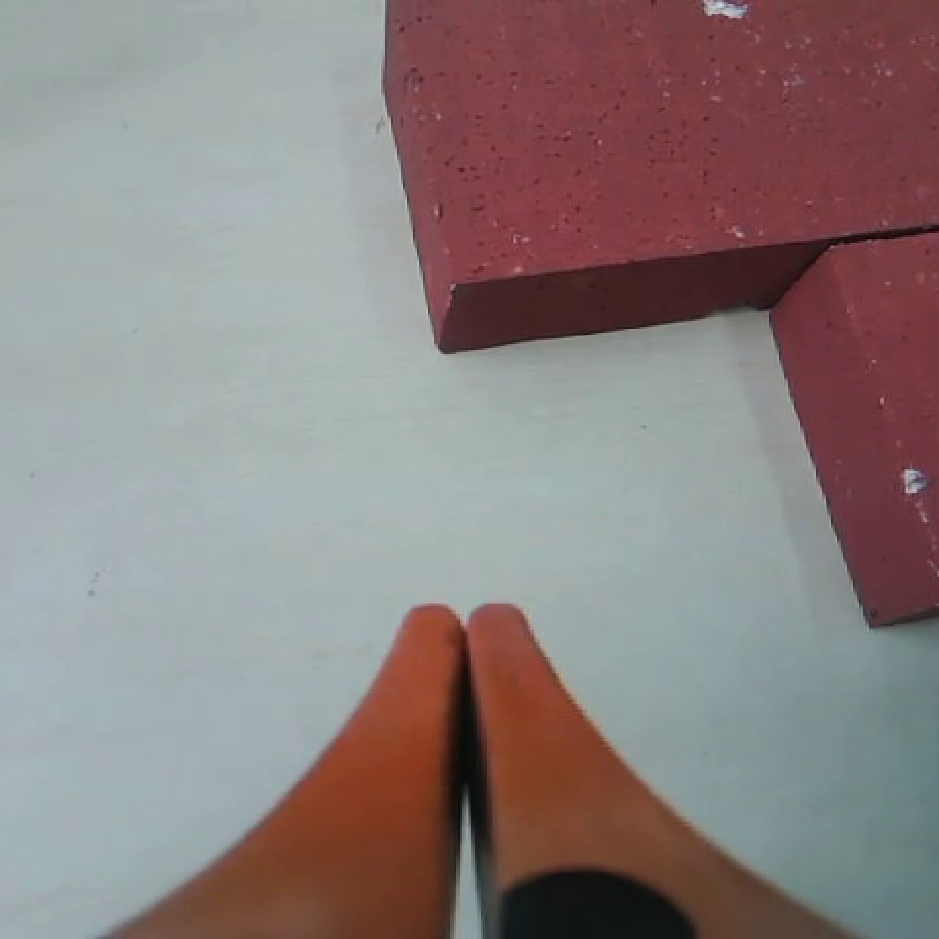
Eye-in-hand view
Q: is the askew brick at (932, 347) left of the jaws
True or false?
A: false
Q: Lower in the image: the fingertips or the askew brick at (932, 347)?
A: the fingertips
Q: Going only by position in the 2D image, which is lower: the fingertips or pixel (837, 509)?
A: the fingertips
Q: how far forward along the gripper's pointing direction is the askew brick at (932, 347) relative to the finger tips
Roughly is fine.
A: 0.20 meters
